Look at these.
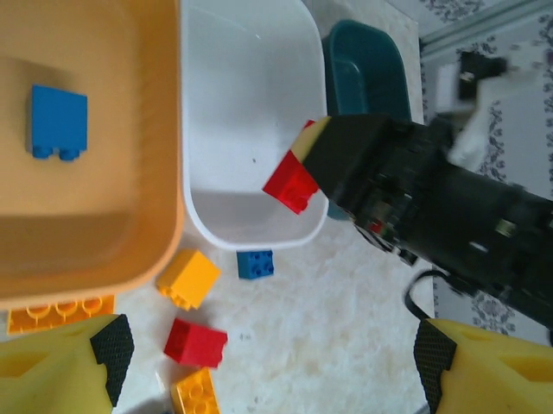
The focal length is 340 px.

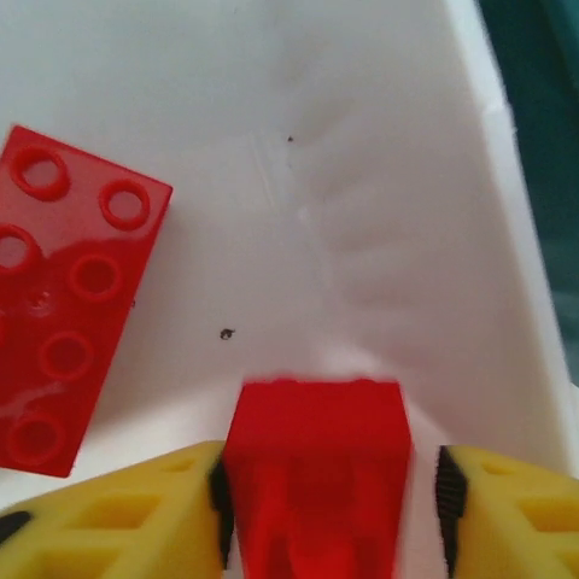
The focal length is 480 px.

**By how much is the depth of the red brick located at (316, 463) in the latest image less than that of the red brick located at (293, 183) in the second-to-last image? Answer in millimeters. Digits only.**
172

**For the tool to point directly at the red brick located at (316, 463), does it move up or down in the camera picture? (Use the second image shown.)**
up

